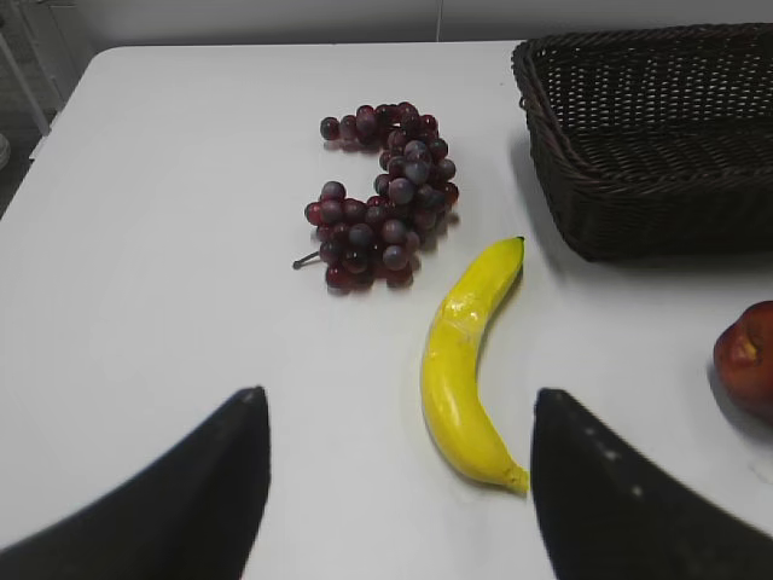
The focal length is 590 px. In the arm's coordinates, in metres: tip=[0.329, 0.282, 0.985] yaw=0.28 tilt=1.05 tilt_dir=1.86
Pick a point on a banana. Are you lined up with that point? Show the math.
Banana: pixel (470, 363)
Spot straight below the gripper: below the image
Error right in the image: about 0.047 m
Error up in the image: about 0.143 m
Image right, in the arm's axes = (cos(yaw), sin(yaw)) = (cos(0.28), sin(0.28)) = (0.961, 0.276)
Image up, in the arm's axes = (-sin(yaw), cos(yaw)) = (-0.276, 0.961)
Move = error right * image right + error up * image up = 0.047 * (0.961, 0.276) + 0.143 * (-0.276, 0.961) = (0.006, 0.150) m
Goal = tip + move = (0.329, 0.282) + (0.006, 0.150) = (0.335, 0.432) m
Distance to move = sqrt(0.006^2 + 0.150^2) = 0.150 m
Lined up (within 0.02 m)? 0.150 >= 0.02, so no
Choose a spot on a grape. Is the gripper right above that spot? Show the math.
Grape: pixel (383, 198)
Spot straight below the gripper: below the image
Error right in the image: about -0.010 m
Error up in the image: about 0.299 m
Image right, in the arm's axes = (cos(yaw), sin(yaw)) = (cos(0.28), sin(0.28)) = (0.961, 0.276)
Image up, in the arm's axes = (-sin(yaw), cos(yaw)) = (-0.276, 0.961)
Move = error right * image right + error up * image up = -0.010 * (0.961, 0.276) + 0.299 * (-0.276, 0.961) = (-0.092, 0.285) m
Goal = tip + move = (0.329, 0.282) + (-0.092, 0.285) = (0.237, 0.567) m
Distance to move = sqrt((-0.092)^2 + 0.285^2) = 0.299 m
Lined up (within 0.02 m)? 0.299 >= 0.02, so no
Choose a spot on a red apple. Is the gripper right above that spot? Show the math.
Red apple: pixel (749, 360)
Spot straight below the gripper: below the image
Error right in the image: about 0.206 m
Error up in the image: about 0.133 m
Image right, in the arm's axes = (cos(yaw), sin(yaw)) = (cos(0.28), sin(0.28)) = (0.961, 0.276)
Image up, in the arm's axes = (-sin(yaw), cos(yaw)) = (-0.276, 0.961)
Move = error right * image right + error up * image up = 0.206 * (0.961, 0.276) + 0.133 * (-0.276, 0.961) = (0.161, 0.185) m
Goal = tip + move = (0.329, 0.282) + (0.161, 0.185) = (0.490, 0.467) m
Distance to move = sqrt(0.161^2 + 0.185^2) = 0.245 m
Lined up (within 0.02 m)? 0.245 >= 0.02, so no
